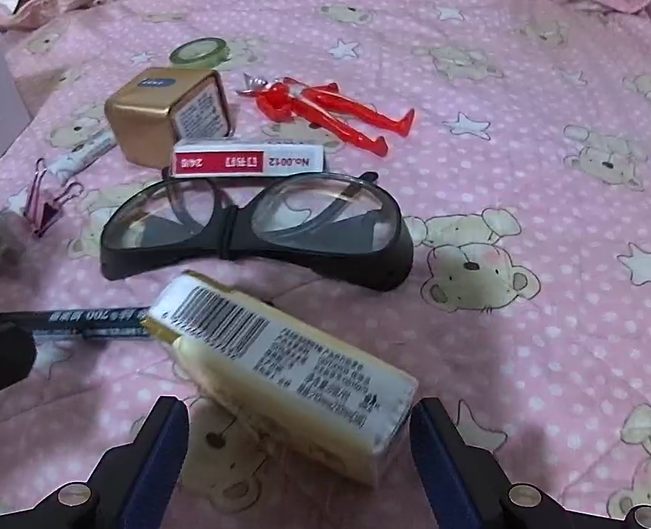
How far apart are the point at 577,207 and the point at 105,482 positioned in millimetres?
231

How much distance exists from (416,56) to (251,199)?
0.634ft

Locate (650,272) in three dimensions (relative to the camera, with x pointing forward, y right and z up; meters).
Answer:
(0.178, 0.158, -0.002)

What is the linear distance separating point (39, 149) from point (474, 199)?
29.9 centimetres

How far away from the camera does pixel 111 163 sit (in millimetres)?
255

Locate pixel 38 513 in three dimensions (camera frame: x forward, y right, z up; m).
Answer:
(0.060, -0.051, -0.044)

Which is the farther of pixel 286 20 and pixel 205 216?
pixel 286 20

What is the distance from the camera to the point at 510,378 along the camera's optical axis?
0.506 feet

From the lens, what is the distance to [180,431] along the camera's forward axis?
0.105 meters

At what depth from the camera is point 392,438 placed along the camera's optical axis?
9.9 cm

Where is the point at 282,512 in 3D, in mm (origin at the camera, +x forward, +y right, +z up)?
(130, -13, -80)

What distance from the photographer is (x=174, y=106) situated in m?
0.210

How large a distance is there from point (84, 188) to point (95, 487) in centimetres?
21.9

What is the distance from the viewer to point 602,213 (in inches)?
8.00

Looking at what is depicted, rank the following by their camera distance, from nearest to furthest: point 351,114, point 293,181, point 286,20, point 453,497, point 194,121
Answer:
point 453,497 → point 293,181 → point 194,121 → point 351,114 → point 286,20

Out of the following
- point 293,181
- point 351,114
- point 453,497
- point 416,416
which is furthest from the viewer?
point 351,114

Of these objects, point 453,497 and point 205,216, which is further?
point 205,216

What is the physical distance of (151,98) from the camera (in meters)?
0.215

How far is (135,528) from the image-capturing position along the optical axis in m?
0.069

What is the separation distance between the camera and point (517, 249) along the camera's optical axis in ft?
0.633

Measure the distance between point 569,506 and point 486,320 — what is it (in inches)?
3.15

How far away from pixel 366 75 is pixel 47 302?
246 millimetres

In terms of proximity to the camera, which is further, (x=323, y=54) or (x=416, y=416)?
(x=323, y=54)
